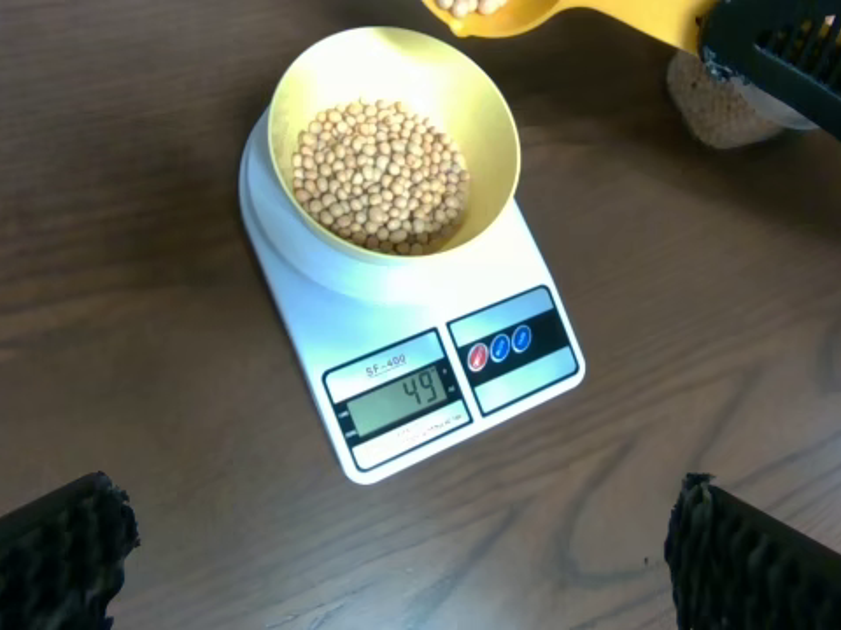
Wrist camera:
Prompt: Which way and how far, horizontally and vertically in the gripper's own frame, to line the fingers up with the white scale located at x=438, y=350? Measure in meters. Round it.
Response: 0.02 m right, then 0.08 m down.

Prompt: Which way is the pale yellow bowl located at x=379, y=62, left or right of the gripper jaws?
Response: Left.

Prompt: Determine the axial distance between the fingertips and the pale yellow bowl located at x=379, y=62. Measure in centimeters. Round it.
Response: 24 cm.

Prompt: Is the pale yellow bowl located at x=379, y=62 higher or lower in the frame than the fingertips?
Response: Higher.

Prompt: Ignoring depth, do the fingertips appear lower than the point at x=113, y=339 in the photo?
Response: Yes.

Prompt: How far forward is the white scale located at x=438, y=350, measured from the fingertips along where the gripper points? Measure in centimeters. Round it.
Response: 20 cm.

